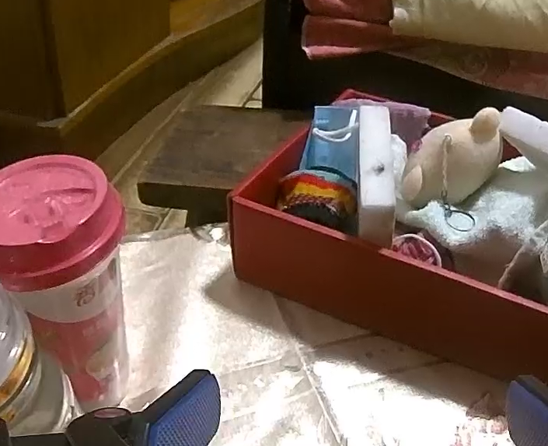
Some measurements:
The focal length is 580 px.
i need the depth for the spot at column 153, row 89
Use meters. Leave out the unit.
1.068
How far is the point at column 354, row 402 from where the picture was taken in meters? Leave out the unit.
0.328
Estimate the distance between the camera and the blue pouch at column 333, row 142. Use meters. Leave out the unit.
0.424
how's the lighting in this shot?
It's uneven, with bright patches on the shiny surface in front and darker areas toward the back.
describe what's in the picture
A red open box holding a beige plush toy, white blocks and other small items sits on a shiny light surface, with a pink-lidded cup and a clear container on the left and the gripper tips at the bottom.
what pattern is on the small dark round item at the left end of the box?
red, yellow and dark bands
